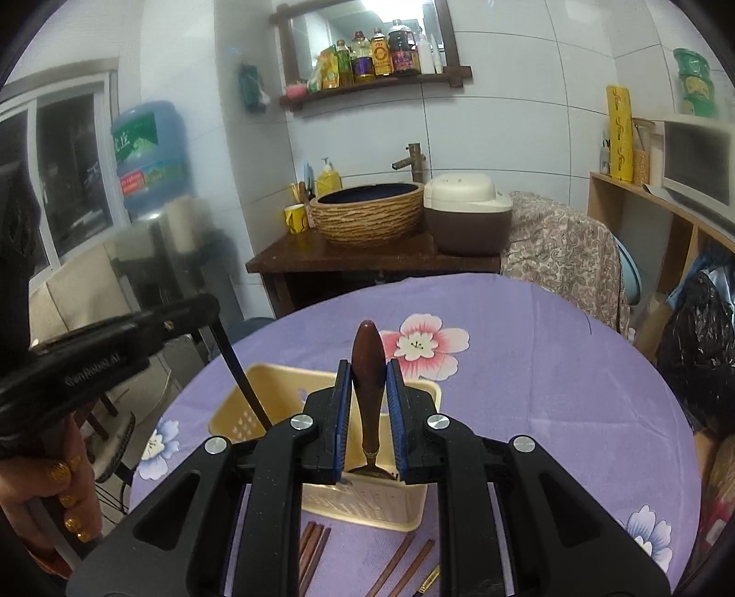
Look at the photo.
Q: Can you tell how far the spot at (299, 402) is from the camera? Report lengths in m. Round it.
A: 0.21
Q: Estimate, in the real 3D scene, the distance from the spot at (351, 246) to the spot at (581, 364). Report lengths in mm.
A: 679
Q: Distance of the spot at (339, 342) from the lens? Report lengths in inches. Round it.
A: 18
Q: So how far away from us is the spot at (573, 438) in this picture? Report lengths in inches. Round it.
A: 9
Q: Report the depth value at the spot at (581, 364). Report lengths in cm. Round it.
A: 31
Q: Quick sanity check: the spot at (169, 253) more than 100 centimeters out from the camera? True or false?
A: False.
